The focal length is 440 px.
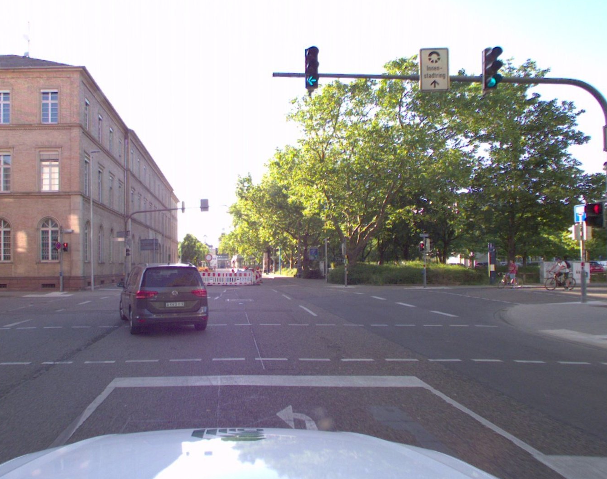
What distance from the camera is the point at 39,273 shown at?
2426 centimetres

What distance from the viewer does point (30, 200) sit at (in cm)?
2441

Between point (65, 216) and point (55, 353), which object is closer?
point (55, 353)

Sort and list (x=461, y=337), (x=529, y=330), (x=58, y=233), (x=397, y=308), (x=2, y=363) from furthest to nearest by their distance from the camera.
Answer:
(x=58, y=233)
(x=397, y=308)
(x=529, y=330)
(x=461, y=337)
(x=2, y=363)

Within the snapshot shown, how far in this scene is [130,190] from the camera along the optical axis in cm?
3770

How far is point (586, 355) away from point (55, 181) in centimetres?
3248

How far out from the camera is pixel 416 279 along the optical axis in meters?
32.2

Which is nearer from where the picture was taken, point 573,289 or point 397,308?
point 397,308

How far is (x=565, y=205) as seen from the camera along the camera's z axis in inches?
1288

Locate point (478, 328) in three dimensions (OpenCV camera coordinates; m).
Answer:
(4.02, 2.14, 11.47)

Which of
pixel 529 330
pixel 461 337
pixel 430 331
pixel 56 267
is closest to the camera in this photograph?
pixel 461 337

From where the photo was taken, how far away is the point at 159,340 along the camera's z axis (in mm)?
8588

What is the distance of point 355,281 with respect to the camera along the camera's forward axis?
1364 inches

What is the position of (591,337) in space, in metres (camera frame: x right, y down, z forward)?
(5.81, 2.06, 10.43)

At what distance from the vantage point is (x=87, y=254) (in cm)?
2710

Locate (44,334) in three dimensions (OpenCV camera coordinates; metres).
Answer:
(-5.98, 2.15, 9.15)

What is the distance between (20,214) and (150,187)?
2575cm

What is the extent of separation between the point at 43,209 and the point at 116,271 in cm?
1030

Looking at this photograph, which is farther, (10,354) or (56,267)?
(56,267)

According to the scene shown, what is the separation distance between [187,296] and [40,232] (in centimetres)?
2074

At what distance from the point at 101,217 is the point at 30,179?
593cm

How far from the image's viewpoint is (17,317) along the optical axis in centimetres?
1245

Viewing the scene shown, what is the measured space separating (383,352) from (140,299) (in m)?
4.86
